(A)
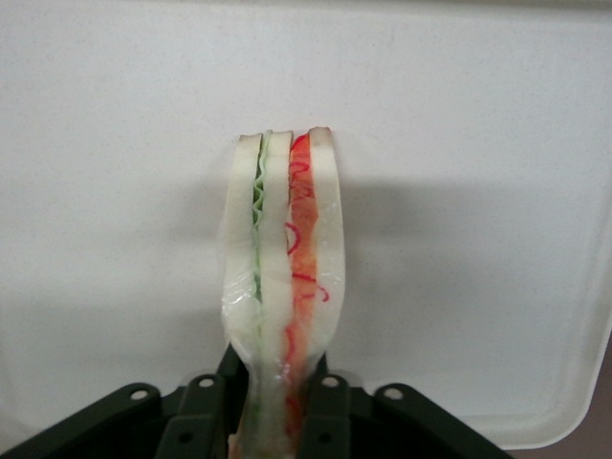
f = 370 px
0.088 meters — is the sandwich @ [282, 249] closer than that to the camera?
no
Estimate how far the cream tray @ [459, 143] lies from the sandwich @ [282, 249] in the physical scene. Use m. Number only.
0.114
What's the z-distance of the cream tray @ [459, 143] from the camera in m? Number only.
0.194
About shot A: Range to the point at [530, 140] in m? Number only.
0.196
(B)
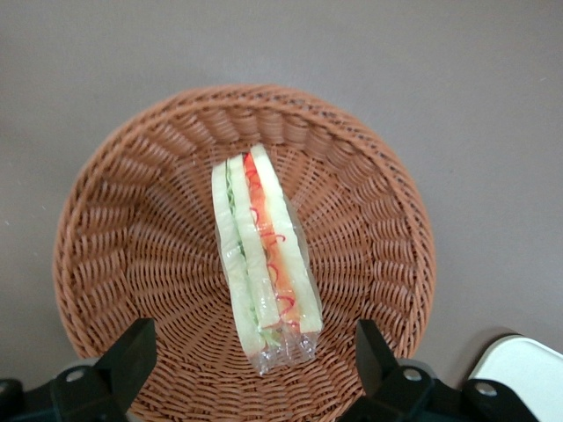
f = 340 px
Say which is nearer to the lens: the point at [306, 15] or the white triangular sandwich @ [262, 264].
white triangular sandwich @ [262, 264]
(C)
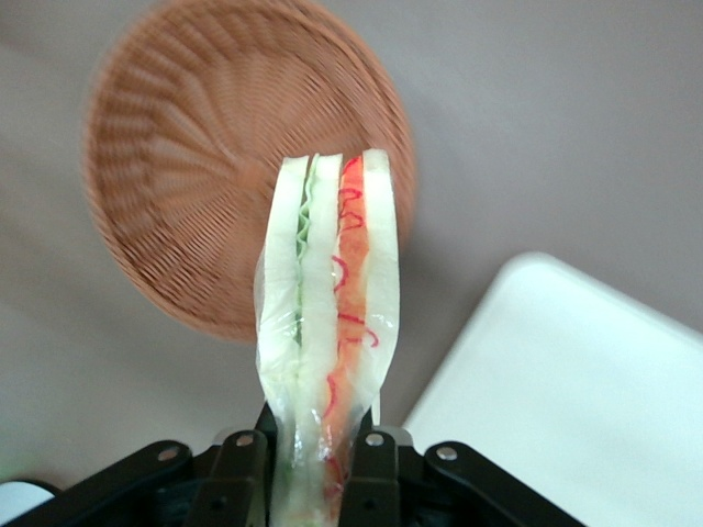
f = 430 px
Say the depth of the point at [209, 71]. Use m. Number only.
0.381
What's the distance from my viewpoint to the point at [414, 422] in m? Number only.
0.444
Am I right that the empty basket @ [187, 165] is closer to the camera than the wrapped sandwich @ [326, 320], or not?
no
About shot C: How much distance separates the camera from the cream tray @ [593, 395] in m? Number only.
0.409
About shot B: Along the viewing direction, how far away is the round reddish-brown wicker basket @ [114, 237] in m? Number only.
0.287
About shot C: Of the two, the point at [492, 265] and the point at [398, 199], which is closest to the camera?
point at [398, 199]
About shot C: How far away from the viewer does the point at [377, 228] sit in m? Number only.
0.171
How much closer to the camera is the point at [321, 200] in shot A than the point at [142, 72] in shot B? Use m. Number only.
0.128
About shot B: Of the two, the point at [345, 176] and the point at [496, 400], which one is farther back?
point at [345, 176]
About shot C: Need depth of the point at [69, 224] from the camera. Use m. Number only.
0.454
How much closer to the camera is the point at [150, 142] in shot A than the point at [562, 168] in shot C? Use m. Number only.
0.184
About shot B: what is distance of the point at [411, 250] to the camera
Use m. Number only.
0.265
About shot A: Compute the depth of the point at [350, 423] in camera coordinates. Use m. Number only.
0.093
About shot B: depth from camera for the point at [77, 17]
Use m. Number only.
0.282
